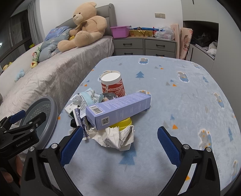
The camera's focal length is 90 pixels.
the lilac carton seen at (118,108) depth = 16.6 cm
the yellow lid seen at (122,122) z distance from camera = 17.8 cm
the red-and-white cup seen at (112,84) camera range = 21.9 cm
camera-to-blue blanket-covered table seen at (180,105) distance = 23.3 cm
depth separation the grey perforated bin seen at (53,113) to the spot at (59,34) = 71.6 cm
